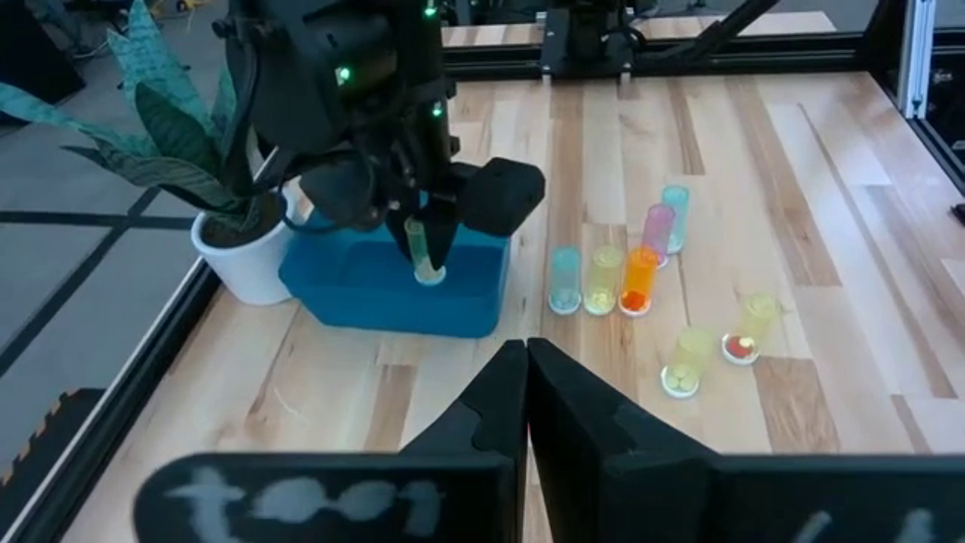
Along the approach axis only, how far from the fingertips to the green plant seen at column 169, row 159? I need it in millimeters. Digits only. 237
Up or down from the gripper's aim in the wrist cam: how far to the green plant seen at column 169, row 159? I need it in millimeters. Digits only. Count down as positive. -18
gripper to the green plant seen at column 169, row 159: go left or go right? left
